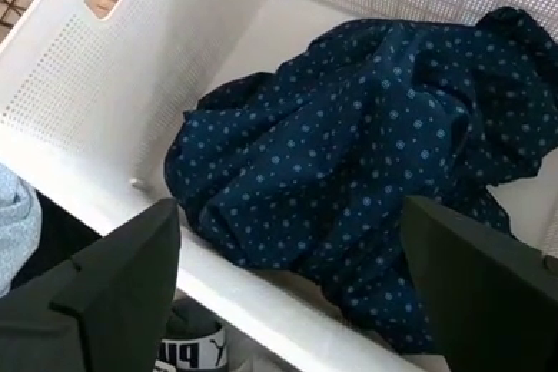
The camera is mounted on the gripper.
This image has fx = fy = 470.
The side offset from the fingertips to the navy dotted garment @ [375, 149] works out to 6.4 cm to the right.
In the pointing direction, the distance still to close between the jaws and the navy dotted garment @ [375, 149] is 17.4 cm.
